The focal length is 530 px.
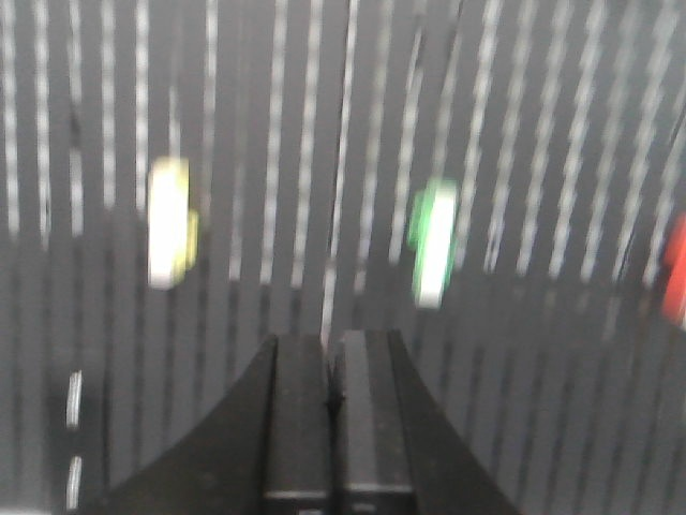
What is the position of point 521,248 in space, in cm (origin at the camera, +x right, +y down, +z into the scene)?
(9.8, 0.7, 27.4)

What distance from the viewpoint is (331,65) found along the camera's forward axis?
0.260 m

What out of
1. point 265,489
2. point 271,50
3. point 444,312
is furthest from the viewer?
point 444,312

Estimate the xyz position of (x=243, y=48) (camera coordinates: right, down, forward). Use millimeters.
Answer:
(-42, -91, 259)

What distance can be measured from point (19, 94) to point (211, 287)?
133mm

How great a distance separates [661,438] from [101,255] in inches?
12.33

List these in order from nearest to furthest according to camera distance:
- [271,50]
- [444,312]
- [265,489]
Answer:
[265,489], [271,50], [444,312]

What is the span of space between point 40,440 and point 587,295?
11.80 inches

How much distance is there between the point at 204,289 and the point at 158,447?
0.091 meters

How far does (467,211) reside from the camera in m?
0.270

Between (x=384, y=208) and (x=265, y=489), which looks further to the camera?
(x=384, y=208)

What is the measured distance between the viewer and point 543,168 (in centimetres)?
26.8

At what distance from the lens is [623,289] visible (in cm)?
27.9

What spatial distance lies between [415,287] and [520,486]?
0.412 feet

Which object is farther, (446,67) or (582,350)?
(582,350)

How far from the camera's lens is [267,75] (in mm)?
261

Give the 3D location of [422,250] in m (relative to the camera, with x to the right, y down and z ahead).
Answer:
(0.047, 0.008, 0.273)

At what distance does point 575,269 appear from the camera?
27.7 cm

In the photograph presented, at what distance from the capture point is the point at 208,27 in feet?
0.845

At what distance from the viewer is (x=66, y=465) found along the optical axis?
28.7 centimetres

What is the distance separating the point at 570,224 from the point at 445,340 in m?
0.087

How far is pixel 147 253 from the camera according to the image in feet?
0.892

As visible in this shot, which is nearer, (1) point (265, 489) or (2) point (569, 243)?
(1) point (265, 489)
